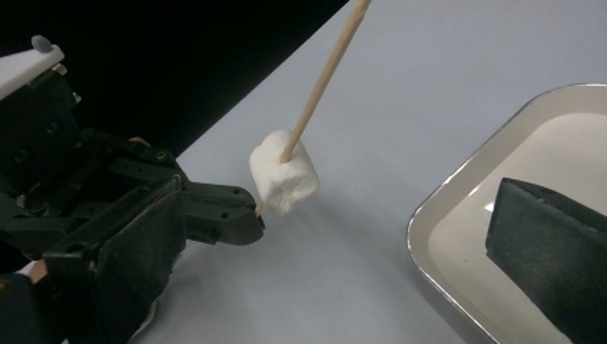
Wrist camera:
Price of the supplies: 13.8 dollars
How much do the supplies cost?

The supplies cost 13.8 dollars.

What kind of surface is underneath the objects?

They are over a plain, smooth grey surface, like a tabletop.

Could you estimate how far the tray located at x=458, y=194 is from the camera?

7.8 inches

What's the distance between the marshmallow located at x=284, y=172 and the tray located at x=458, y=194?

4.8 inches

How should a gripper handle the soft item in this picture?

It should hold it gently, or hold it by the stick, so that it doesn't get squashed.

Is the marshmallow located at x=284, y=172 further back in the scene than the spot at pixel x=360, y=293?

No

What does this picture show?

A white marshmallow on a thin wooden stick is held above a grey surface, with dark robotic gripper parts around it and a pale metal-rimmed tray on the right.

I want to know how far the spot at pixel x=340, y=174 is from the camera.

10.6 inches

